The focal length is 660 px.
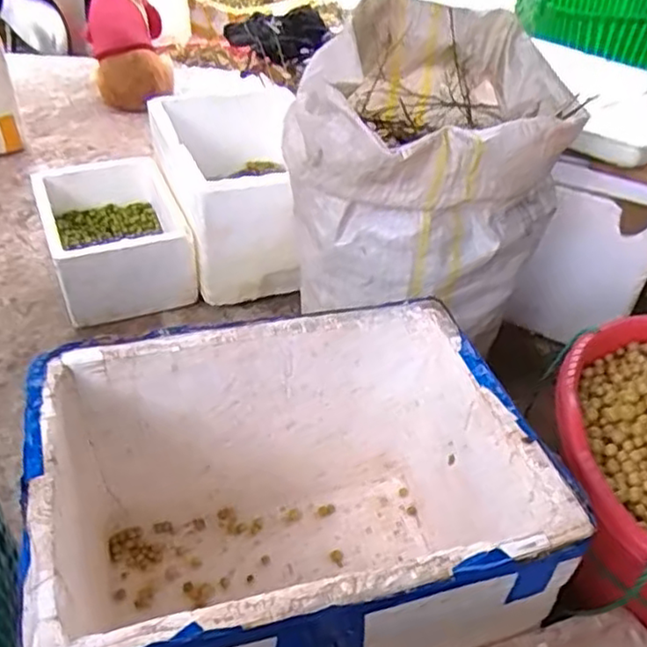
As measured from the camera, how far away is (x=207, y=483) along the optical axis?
2.980 feet

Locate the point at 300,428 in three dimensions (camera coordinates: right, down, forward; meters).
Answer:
(-0.031, 0.145, 0.891)

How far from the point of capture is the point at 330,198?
94.3cm

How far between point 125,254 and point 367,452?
0.591 m

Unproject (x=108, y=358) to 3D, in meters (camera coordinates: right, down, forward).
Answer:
(-0.239, 0.041, 0.743)

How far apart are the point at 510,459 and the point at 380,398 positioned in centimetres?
24.2

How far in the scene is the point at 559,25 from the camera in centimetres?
169.4

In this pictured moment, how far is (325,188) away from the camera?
924 mm

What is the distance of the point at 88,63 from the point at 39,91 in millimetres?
206

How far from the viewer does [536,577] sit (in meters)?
0.598

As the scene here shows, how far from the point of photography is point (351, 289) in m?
1.016

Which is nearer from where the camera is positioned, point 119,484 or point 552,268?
point 119,484

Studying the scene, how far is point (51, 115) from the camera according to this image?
1978 mm

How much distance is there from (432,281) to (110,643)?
0.657m

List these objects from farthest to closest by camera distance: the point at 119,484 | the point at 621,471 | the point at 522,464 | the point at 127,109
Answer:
the point at 127,109 > the point at 119,484 > the point at 621,471 > the point at 522,464

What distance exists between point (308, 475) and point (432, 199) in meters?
0.421

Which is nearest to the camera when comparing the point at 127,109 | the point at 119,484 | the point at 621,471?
the point at 621,471

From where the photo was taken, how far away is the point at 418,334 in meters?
0.836

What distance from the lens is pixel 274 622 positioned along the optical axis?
50.7 cm

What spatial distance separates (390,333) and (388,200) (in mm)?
194

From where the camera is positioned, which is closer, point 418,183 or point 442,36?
point 418,183

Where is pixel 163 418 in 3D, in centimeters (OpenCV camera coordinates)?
(-19.6, 12.0, 81.4)
